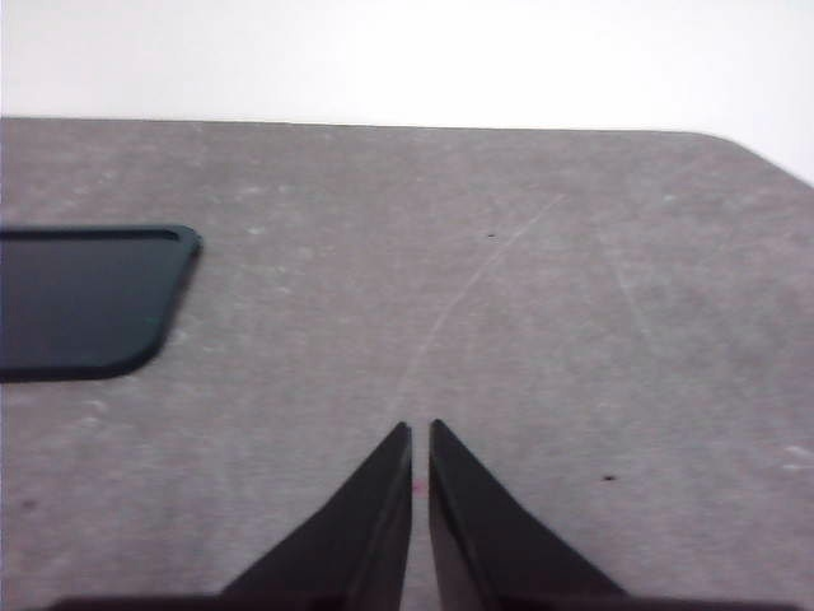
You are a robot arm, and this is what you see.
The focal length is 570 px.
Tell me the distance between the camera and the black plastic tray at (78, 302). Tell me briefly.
Roughly 34.9 centimeters from the viewpoint.
